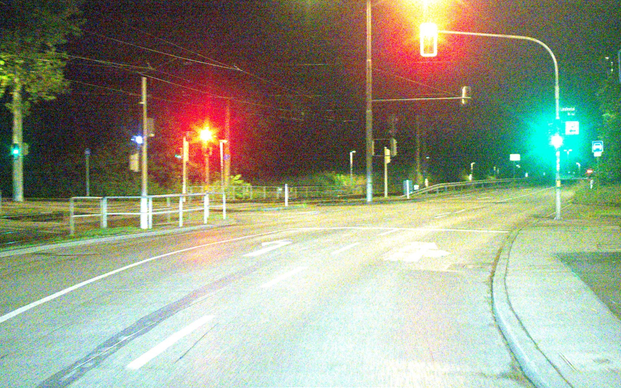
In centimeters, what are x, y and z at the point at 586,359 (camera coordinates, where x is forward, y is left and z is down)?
(874, -216, 129)

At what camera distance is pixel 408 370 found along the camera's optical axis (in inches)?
345

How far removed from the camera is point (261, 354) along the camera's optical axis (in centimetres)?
956

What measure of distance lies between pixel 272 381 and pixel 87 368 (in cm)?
153

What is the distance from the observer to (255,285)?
49.4ft

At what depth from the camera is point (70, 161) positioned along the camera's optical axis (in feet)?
231

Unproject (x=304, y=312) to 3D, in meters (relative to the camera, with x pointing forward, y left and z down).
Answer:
(12.37, 0.07, 1.31)

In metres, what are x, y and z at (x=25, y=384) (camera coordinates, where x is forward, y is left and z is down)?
(8.07, 2.06, 1.37)

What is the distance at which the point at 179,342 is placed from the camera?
33.0ft

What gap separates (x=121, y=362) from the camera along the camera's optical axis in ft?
29.7

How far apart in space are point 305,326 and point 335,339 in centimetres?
80

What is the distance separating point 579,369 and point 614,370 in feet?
0.83

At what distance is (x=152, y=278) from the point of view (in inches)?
636

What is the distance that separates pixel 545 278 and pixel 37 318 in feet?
23.6

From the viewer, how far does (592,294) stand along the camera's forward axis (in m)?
13.3

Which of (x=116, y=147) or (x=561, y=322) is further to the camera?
(x=116, y=147)

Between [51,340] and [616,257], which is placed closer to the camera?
[51,340]

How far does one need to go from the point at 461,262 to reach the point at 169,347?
10.4m

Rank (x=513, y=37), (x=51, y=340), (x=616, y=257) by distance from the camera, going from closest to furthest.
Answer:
(x=51, y=340) < (x=616, y=257) < (x=513, y=37)

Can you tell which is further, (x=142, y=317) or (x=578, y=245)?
(x=578, y=245)

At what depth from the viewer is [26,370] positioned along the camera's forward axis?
8.56 m

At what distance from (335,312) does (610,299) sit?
3.16 m

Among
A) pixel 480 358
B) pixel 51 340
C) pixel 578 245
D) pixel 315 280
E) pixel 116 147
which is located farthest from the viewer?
pixel 116 147
